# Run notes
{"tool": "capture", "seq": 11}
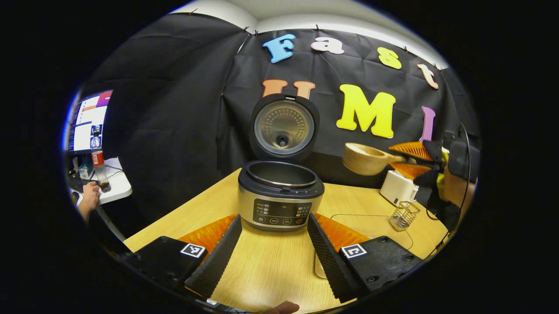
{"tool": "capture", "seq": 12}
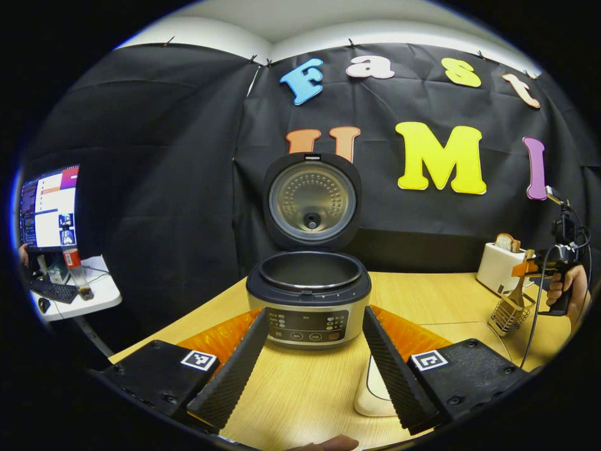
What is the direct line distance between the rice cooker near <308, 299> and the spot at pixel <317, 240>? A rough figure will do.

203 millimetres

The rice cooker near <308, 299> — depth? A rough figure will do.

236 millimetres

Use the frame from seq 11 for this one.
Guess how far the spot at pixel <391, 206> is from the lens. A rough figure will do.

423 millimetres

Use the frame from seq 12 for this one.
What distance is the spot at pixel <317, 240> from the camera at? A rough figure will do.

425 millimetres

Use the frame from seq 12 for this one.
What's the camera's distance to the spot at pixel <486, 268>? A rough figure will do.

406 millimetres

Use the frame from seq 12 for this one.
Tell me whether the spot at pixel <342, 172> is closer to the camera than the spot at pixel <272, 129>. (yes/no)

yes

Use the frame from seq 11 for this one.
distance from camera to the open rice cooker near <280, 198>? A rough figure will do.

235 millimetres

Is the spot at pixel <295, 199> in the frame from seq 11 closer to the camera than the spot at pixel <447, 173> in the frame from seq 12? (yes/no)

yes

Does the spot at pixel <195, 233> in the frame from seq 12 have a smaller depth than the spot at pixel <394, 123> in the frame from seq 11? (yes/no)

no

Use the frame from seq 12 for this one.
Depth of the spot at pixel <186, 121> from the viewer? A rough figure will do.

674 millimetres

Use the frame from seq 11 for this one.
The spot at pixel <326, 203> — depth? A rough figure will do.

471 millimetres

